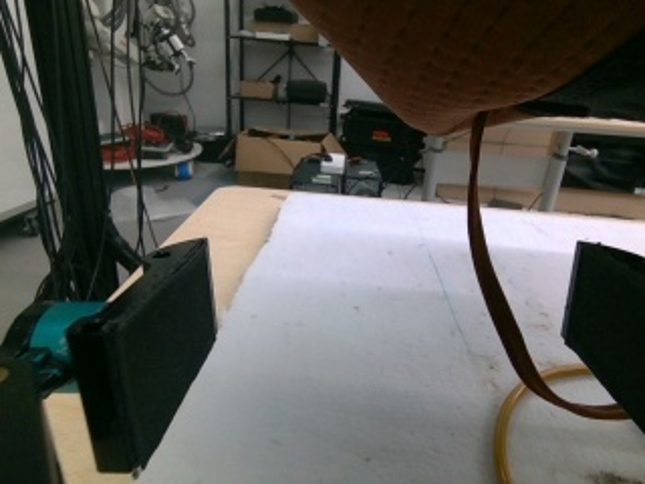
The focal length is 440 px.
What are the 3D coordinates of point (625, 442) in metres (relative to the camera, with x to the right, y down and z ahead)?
(0.133, 0.088, 0.183)

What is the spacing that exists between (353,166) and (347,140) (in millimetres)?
1060

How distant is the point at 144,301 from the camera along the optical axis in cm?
7.2

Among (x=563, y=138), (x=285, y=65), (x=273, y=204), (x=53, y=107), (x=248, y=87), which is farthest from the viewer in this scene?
(x=285, y=65)

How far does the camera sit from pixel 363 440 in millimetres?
181

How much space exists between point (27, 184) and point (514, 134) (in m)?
2.497

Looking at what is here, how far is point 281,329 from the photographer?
252 millimetres

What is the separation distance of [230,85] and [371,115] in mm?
1053

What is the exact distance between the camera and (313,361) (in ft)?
0.744

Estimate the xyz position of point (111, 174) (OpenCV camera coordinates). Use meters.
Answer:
(-1.102, -0.354, 2.355)

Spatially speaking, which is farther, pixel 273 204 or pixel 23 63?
pixel 23 63

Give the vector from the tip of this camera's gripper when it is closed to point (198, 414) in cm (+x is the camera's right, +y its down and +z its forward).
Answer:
(-6.9, 6.7, 7.8)

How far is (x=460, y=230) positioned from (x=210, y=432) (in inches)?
12.07

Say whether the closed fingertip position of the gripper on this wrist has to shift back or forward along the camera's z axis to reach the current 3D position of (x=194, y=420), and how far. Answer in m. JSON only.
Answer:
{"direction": "forward", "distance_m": 0.075}

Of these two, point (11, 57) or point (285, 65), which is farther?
point (285, 65)

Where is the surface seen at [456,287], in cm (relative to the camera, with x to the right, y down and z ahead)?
(9.6, 3.3, 30.9)

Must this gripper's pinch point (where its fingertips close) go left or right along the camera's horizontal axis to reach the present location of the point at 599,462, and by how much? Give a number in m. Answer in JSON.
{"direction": "right", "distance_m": 0.099}

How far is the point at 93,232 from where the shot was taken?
1081 millimetres

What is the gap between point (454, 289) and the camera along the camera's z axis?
30.7cm

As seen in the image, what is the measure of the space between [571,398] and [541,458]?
4.8 centimetres

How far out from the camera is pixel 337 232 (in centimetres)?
39.3

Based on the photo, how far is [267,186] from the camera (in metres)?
2.734

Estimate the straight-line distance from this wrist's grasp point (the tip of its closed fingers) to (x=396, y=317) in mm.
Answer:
164

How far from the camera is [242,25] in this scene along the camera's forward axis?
324.3 centimetres

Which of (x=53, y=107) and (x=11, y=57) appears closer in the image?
(x=11, y=57)

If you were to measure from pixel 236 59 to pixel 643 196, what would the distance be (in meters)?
2.975

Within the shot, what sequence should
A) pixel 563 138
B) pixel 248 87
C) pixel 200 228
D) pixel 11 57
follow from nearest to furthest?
pixel 200 228
pixel 11 57
pixel 563 138
pixel 248 87
